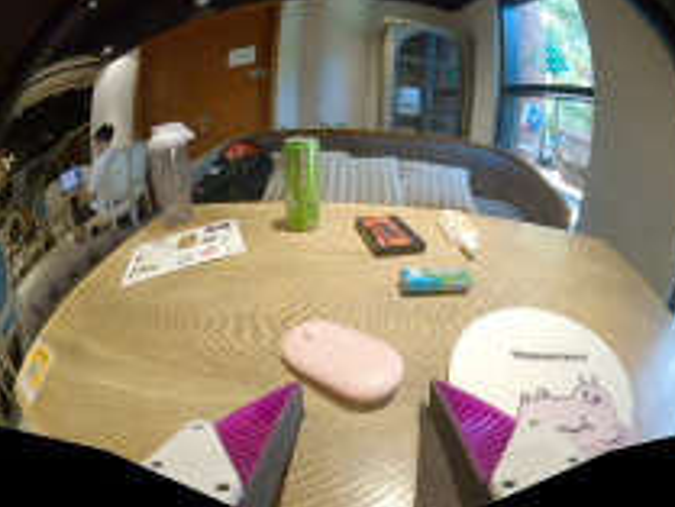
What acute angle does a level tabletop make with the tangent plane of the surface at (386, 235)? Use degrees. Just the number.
1
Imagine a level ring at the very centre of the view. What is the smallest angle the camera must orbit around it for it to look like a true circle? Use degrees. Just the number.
62
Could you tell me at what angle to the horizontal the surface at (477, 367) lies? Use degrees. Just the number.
0
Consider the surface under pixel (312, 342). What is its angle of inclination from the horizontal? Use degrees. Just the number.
10
